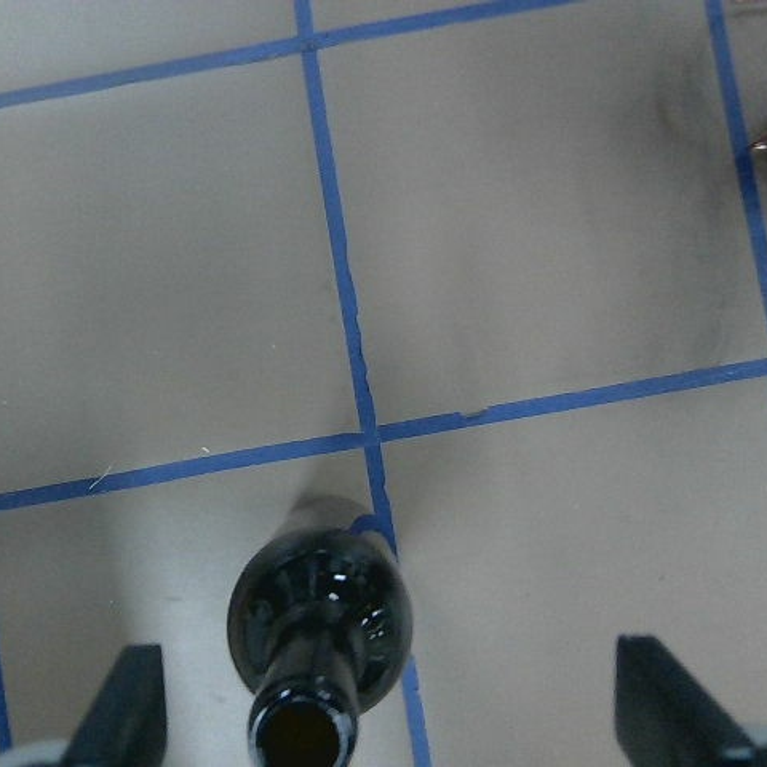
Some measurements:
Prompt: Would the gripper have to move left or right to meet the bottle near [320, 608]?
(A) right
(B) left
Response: (B)

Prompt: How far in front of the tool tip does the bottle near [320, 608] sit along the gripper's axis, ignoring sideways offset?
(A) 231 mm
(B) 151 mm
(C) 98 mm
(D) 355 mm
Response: (C)

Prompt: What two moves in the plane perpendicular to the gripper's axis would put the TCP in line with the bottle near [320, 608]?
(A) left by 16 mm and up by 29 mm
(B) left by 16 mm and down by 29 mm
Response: (B)

